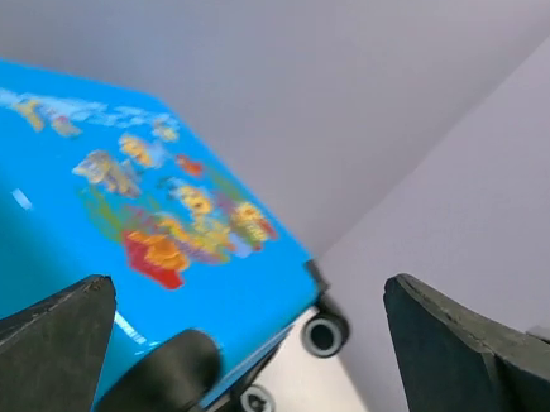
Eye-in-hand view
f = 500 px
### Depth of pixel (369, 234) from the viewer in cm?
111.1cm

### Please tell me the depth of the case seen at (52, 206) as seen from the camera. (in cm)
35.4cm

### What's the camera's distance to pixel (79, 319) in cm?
11.9cm

